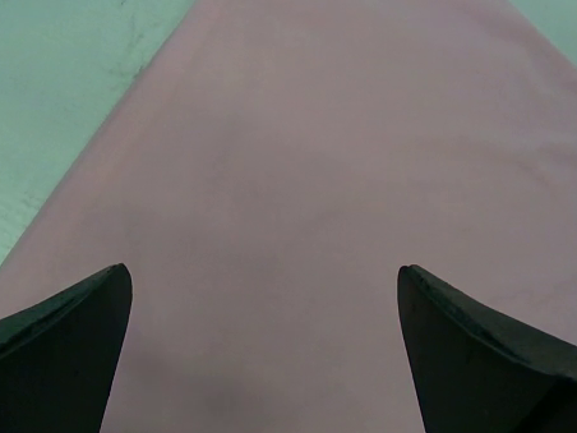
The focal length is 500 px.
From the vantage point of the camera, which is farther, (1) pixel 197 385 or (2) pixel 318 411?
(2) pixel 318 411

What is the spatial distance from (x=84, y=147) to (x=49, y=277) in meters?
0.069

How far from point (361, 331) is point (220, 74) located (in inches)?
6.87

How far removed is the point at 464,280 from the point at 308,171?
131mm

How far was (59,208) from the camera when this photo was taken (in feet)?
0.813

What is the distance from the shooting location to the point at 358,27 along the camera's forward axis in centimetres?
34.6

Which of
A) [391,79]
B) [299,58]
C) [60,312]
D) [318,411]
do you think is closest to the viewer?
[60,312]

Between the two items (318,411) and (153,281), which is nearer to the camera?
(153,281)

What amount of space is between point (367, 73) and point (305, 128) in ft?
0.217

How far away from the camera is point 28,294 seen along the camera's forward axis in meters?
0.235

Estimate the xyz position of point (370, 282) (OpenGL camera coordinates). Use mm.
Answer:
(51, -41, -310)

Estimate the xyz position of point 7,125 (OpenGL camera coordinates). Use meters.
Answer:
(-0.140, 0.045, -0.246)

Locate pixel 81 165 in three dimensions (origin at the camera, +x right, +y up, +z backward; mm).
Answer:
(-107, 26, -256)

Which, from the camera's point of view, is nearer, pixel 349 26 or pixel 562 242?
pixel 349 26

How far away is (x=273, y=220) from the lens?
293mm

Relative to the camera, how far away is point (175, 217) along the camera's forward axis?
0.886 ft

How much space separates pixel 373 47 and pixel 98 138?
7.68 inches

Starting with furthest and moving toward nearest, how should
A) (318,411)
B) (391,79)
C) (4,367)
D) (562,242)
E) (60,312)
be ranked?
1. (562,242)
2. (391,79)
3. (318,411)
4. (60,312)
5. (4,367)

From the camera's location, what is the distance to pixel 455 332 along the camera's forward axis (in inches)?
3.99

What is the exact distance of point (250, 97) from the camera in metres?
0.303

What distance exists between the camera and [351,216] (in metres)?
0.314

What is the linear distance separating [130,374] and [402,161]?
0.701 ft

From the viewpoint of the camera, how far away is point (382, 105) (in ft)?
1.118
